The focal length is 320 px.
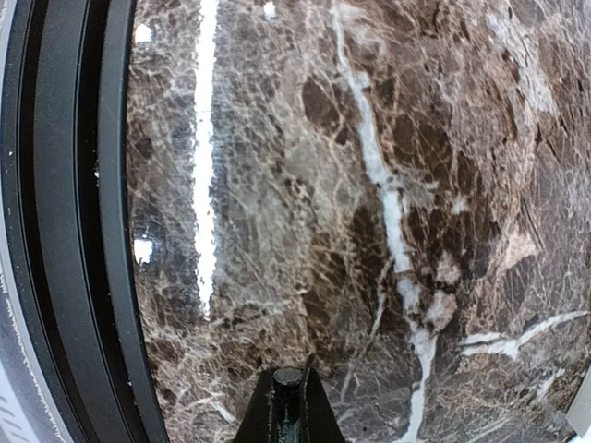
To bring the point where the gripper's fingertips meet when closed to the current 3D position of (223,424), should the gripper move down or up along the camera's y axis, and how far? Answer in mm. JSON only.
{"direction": "down", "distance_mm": 24}

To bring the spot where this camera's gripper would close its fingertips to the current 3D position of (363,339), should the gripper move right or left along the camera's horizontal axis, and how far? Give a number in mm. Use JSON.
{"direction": "right", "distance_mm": 23}

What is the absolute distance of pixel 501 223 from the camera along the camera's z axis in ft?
0.277

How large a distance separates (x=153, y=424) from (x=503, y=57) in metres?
0.183

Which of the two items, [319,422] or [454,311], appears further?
[454,311]

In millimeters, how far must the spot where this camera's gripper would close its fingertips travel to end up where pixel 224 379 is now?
21

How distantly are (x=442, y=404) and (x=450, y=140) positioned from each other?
96 mm

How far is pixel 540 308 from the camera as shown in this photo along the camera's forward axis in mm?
90

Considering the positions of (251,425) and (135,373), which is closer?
(251,425)

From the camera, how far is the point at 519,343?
93 mm

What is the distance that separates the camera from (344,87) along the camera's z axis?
7.8 centimetres

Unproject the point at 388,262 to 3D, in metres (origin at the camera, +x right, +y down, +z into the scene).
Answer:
(0.029, 0.012, 0.087)

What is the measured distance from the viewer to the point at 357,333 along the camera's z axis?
0.092 meters

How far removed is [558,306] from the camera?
0.090 metres

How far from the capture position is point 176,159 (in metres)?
0.083

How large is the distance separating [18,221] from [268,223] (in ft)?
0.303

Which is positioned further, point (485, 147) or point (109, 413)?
point (109, 413)

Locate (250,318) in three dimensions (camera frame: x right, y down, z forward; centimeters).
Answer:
(-1.1, 2.9, 9.1)

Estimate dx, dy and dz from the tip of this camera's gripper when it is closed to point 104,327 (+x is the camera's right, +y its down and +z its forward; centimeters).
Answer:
(-6.4, -1.5, 0.0)

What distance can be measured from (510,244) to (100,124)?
13.4 cm

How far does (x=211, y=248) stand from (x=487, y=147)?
87 mm

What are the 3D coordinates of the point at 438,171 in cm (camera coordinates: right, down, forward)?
(4.3, -1.4, 8.2)

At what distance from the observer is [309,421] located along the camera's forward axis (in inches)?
2.52

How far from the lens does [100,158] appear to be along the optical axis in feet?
0.272

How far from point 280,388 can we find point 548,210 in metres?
0.106
